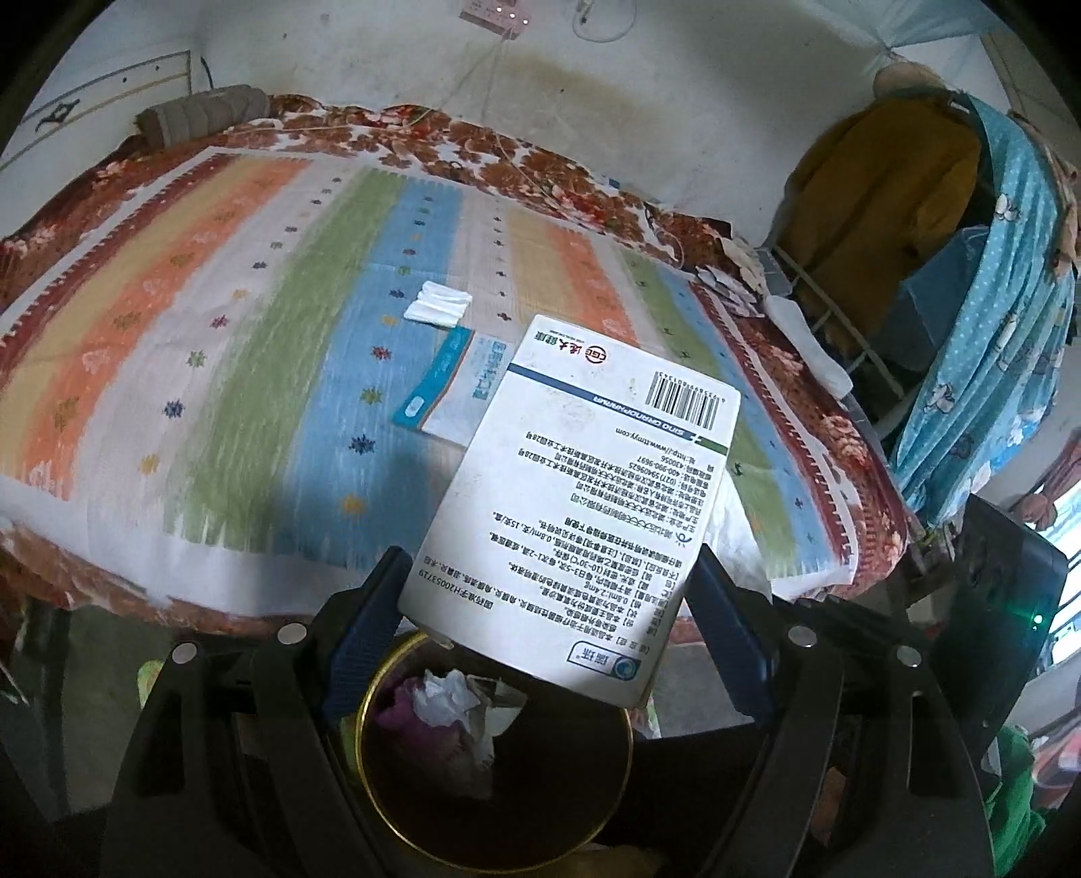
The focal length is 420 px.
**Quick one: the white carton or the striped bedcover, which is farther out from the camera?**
The striped bedcover

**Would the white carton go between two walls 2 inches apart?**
No

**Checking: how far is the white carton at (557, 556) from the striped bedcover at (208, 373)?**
~14.7 inches

